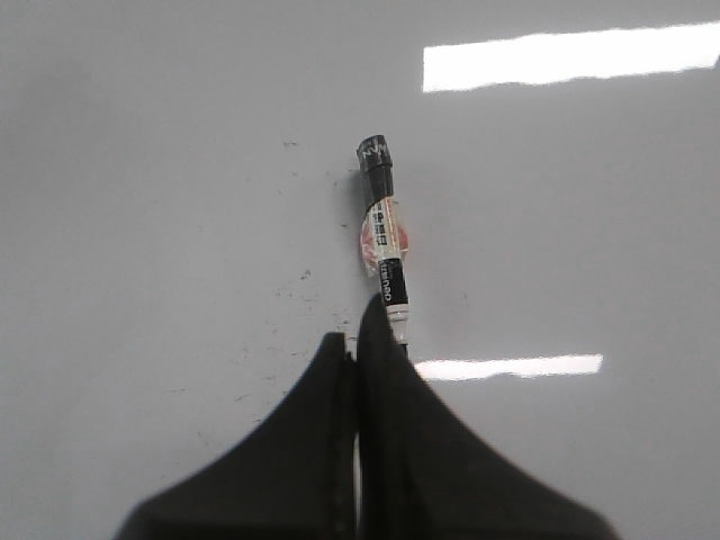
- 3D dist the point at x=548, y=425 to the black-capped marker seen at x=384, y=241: 14.4 cm
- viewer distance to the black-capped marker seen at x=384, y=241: 32.9 cm
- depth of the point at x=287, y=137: 37.7 cm
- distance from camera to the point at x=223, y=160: 37.6 cm
